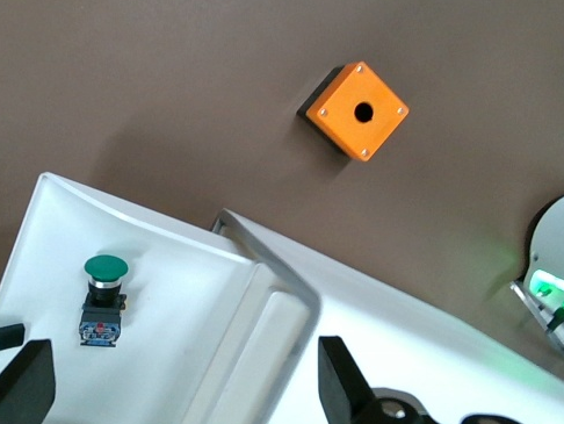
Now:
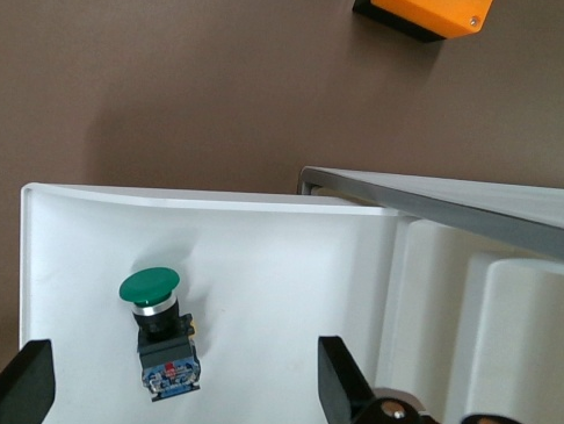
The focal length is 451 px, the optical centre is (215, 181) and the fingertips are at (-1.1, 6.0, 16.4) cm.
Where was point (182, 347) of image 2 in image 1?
[113, 315]
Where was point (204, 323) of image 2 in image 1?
[133, 306]
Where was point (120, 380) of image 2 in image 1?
[62, 323]
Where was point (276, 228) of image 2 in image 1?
[193, 257]
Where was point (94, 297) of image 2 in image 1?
[65, 263]
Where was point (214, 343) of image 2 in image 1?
[134, 321]
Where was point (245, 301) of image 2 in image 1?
[162, 298]
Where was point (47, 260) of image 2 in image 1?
[41, 228]
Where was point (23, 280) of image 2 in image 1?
[20, 236]
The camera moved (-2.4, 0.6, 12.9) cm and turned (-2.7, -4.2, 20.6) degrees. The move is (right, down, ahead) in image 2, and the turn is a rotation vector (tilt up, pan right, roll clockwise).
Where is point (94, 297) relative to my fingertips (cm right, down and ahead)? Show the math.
In image 1: (65, 263)
Lens distortion: too large to triangulate
Estimated depth ≈ 30.1 cm
Right of the camera = (x − centre x) × depth / focal length = (94 − 215) × 30.1 / 451 = -8.1 cm
Down from the camera = (y − centre y) × depth / focal length = (297 − 181) × 30.1 / 451 = 7.7 cm
Offset = (right, down, depth) − fingertips = (-8.1, 7.7, 30.1) − (-1.1, 6.0, 16.4) = (-7.0, 1.7, 13.7) cm
Is that point where the fingertips would close? no
